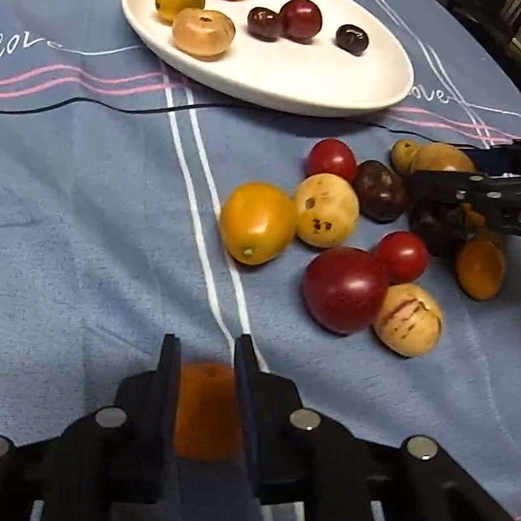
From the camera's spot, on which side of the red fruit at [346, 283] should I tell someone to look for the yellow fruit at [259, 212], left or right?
left
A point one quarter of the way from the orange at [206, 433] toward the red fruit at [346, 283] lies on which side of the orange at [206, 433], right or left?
right
